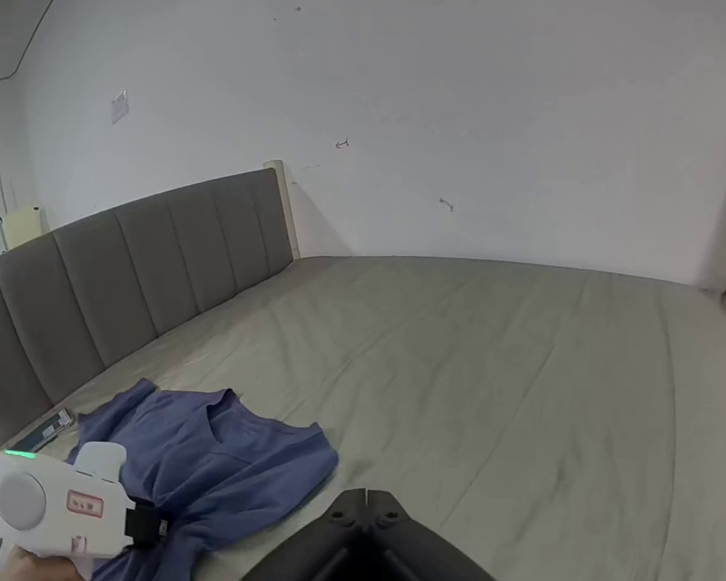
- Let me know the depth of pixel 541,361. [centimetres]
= 48.9
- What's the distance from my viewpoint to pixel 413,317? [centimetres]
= 68.8
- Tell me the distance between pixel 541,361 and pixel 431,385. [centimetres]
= 18.5
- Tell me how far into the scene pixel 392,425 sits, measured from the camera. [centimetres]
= 40.6
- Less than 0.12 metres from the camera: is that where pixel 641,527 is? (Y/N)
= N
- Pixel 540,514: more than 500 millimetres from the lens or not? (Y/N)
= N
